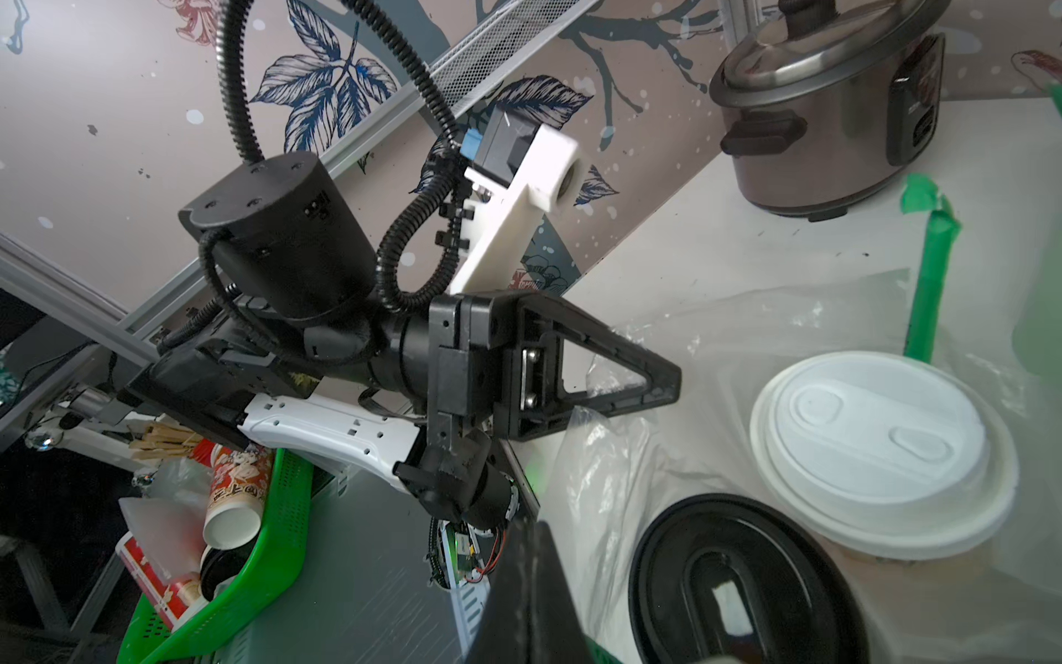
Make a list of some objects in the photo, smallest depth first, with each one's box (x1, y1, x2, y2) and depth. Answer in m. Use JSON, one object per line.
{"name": "white cup lid", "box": [751, 352, 1017, 559], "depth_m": 0.150}
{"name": "black plastic lid", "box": [629, 494, 868, 664], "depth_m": 0.158}
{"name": "rice cooker", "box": [709, 0, 950, 221], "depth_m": 0.370}
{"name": "black plastic lid", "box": [200, 536, 257, 601], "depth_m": 0.505}
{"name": "red white paper cup", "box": [116, 533, 207, 631], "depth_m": 0.510}
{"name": "green plastic basket", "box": [117, 449, 313, 664], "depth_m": 0.525}

